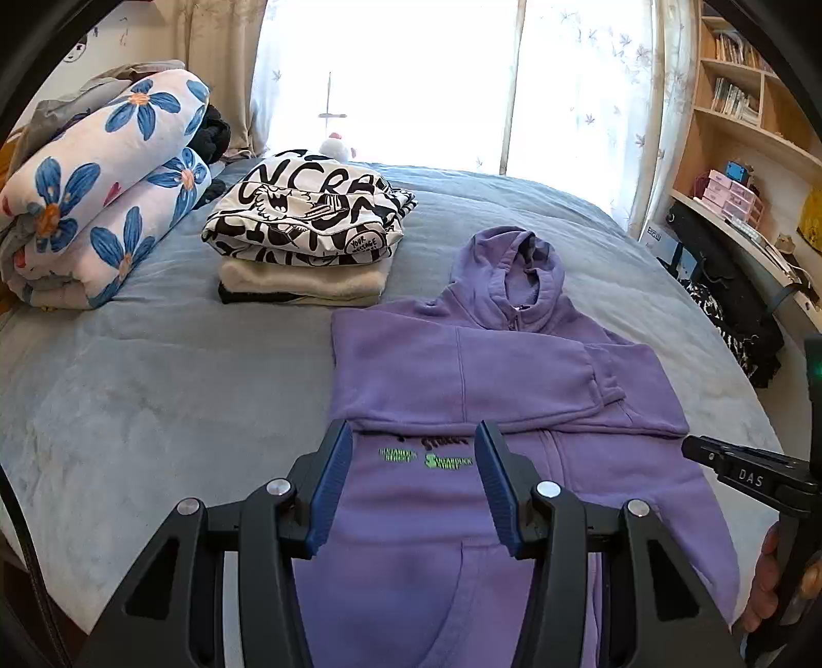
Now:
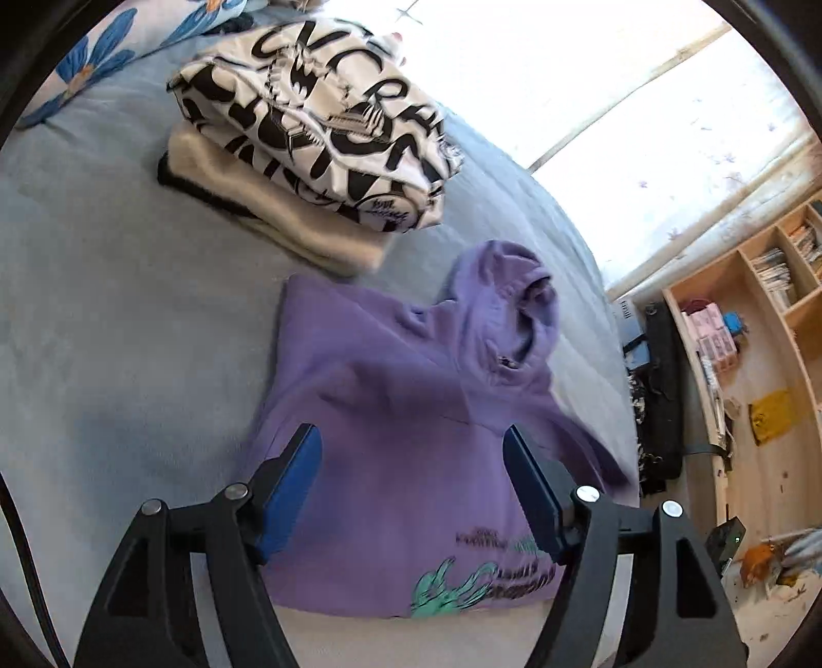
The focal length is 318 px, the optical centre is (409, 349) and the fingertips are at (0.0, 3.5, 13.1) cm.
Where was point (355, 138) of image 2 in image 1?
[327, 217]
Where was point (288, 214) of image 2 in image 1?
[314, 281]
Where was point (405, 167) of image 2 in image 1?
[362, 216]
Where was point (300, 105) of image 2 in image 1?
[284, 216]
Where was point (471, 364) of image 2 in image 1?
[492, 319]
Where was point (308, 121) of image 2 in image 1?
[294, 222]
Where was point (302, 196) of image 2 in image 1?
[314, 264]
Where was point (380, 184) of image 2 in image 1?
[351, 232]
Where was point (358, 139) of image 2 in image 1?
[329, 217]
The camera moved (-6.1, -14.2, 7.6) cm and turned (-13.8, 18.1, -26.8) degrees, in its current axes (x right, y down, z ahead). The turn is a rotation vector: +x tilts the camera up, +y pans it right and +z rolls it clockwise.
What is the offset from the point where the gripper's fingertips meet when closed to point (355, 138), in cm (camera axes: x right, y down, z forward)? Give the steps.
Match in image 1: (327, 217)
Lens distortion: too large to triangulate
Depth by eye ≈ 23.6 cm
Right of the camera ≈ -4.8 cm
Down from the camera ≈ -18.9 cm
Offset = (right, down, depth) - fingertips = (-4.8, -18.9, 23.6) - (0.0, 3.5, 13.1) = (-4.8, -22.4, 10.5) cm
Between the fingers? no
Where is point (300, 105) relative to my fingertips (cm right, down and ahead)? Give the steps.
Match in image 1: (284, 216)
Lens distortion: too large to triangulate
Depth by eye ≈ 19.6 cm
Right of the camera ≈ -9.1 cm
Down from the camera ≈ -20.5 cm
Offset = (right, down, depth) - fingertips = (-9.1, -20.5, 19.6) - (0.0, 3.5, 13.1) = (-9.1, -24.0, 6.5) cm
Between the fingers? no
